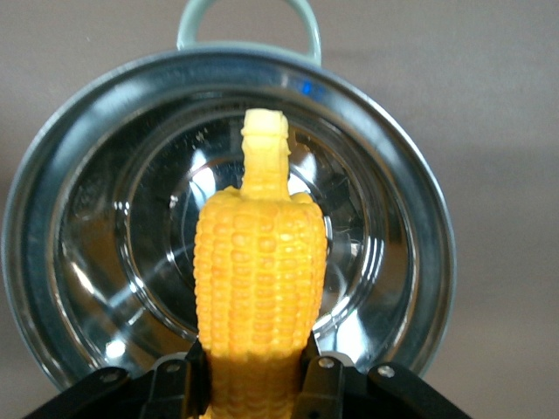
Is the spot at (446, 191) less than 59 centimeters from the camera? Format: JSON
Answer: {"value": true}
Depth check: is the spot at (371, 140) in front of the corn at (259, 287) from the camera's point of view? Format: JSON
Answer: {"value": false}
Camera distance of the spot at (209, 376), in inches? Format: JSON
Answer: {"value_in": 5.1}
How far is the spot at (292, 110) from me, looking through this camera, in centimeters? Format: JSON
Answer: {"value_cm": 16.2}
